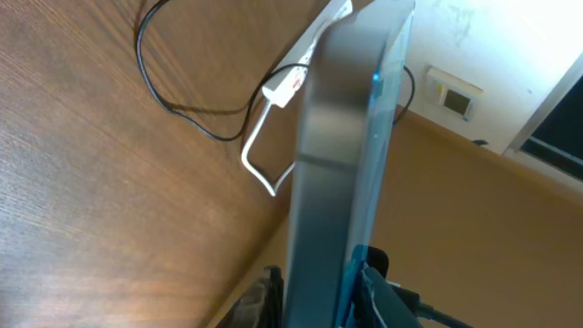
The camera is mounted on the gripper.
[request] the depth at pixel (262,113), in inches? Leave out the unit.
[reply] 23.9
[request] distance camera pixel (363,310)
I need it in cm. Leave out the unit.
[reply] 8.3
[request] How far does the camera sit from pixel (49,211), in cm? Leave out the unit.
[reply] 40.0
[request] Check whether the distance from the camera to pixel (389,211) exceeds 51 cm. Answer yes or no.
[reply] yes
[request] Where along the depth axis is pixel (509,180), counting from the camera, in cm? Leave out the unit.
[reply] 89.5
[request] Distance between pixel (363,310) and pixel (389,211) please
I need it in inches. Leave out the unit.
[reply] 34.7
